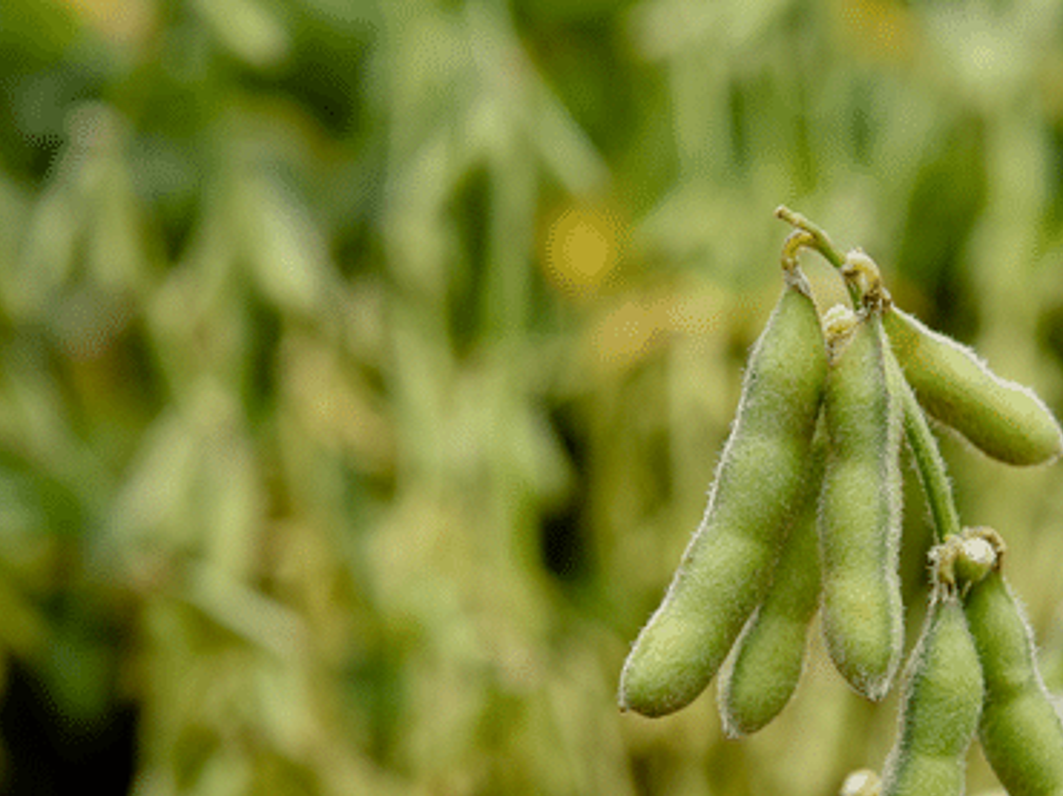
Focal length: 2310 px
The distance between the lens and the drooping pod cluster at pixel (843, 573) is 0.237 metres.
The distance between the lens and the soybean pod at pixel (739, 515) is 0.240 metres.
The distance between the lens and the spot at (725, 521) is 0.240 metres.
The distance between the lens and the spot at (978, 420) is 0.247 metres.
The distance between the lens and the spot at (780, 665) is 0.245 metres.
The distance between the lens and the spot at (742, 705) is 0.242 metres.
